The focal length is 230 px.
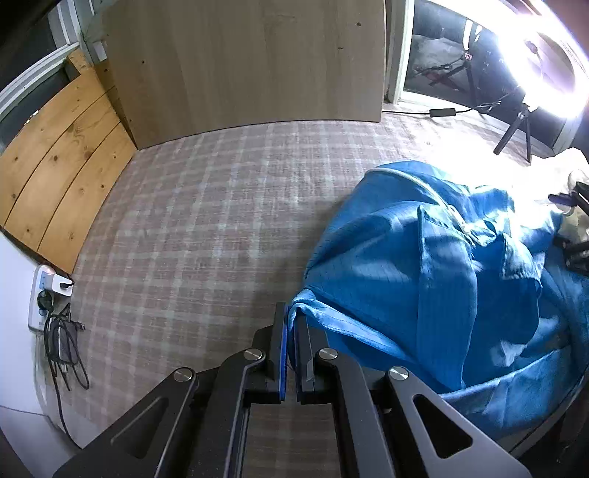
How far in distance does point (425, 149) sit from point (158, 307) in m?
0.468

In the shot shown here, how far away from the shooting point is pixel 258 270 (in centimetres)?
24.1

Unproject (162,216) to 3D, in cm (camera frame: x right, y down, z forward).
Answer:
(-19.5, -4.7, 29.6)

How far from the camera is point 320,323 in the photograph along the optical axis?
0.110 metres

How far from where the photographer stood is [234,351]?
0.661 ft

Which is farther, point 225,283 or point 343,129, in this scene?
point 343,129

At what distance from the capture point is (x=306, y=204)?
277 millimetres

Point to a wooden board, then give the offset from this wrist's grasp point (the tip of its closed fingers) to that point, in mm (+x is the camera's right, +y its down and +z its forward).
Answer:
[242,62], offset (-88, -355, 156)

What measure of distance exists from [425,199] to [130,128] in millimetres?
590

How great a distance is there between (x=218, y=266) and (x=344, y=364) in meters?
0.208

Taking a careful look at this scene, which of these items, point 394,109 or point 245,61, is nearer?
point 245,61

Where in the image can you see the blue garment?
(423, 279)

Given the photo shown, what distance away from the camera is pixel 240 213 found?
281 mm

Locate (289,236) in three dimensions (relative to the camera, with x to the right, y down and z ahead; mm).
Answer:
(-4, -13, 257)

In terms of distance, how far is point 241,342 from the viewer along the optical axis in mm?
206

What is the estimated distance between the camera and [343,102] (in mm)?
338

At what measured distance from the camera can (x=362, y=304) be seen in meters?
0.136

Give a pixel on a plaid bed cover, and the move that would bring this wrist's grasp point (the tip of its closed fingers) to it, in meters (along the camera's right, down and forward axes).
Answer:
(206,228), offset (-0.111, -0.060, 0.145)

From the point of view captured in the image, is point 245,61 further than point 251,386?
Yes

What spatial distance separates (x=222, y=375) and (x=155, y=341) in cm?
21.0
